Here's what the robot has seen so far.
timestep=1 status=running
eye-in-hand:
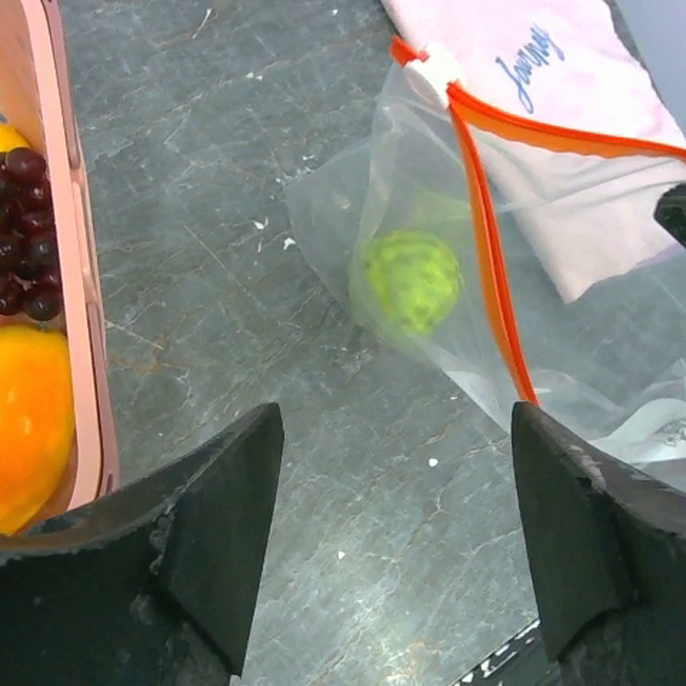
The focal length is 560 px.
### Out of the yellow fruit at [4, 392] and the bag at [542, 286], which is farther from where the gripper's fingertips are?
the bag

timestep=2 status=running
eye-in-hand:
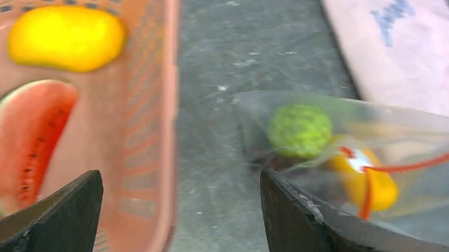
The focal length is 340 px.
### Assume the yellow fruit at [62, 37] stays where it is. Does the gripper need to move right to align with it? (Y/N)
N

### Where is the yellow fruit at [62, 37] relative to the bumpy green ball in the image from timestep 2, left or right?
left

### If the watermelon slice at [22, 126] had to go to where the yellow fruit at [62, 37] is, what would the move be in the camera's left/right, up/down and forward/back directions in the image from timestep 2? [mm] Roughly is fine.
right by 34 millimeters / up by 90 millimeters / forward by 12 millimeters

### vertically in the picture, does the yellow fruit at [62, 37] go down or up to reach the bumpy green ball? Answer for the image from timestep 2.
down

